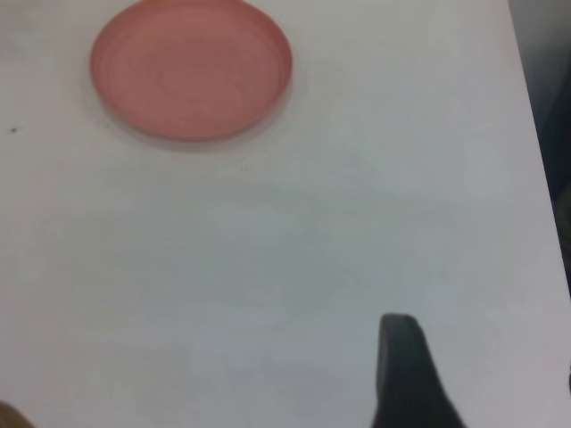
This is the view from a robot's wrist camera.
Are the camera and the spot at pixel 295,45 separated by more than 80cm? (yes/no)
no
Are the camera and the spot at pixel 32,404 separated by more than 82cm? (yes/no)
no
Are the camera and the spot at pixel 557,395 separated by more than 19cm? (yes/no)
yes
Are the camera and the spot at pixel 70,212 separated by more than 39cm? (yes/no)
yes
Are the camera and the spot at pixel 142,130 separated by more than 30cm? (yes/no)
yes
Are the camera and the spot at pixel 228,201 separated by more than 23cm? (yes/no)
yes
